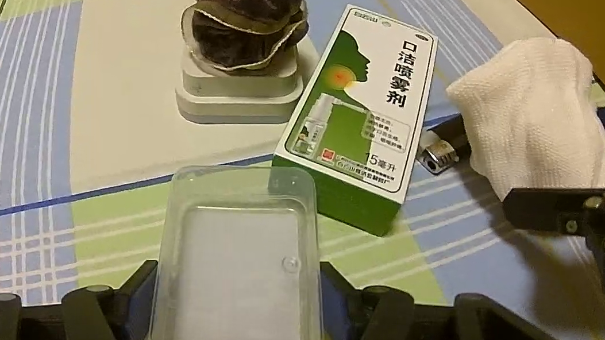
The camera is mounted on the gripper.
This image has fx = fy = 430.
Estimate depth: the dark scrunchie at pixel column 245, row 17.
Answer:
0.171 m
Hey, how wide's the green box at pixel column 356, row 123?
Answer:
0.055 m
